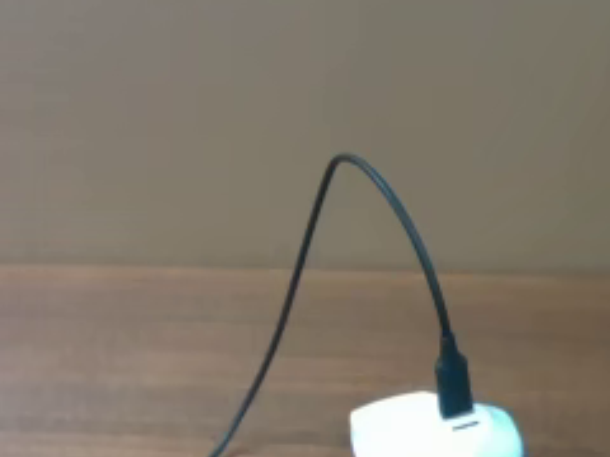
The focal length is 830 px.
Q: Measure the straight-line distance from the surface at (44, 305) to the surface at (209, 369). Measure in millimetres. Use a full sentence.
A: The surface at (44, 305) and the surface at (209, 369) are 185 millimetres apart.
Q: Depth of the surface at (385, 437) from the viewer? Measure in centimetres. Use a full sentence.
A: The surface at (385, 437) lies at roughly 34.5 centimetres from the camera.
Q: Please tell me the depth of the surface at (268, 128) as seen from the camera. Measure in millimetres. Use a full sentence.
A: The surface at (268, 128) lies at roughly 649 millimetres from the camera.
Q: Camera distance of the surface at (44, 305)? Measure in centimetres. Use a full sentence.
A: The estimated depth of the surface at (44, 305) from the camera is 66.3 centimetres.
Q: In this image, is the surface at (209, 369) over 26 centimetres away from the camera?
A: Yes.
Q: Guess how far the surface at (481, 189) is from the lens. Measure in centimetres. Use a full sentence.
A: Looking through the camera, the surface at (481, 189) is about 61.9 centimetres away.
